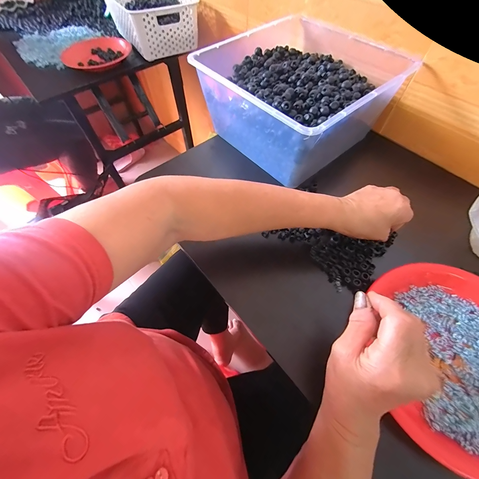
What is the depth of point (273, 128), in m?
0.40
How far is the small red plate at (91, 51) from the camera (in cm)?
70.3
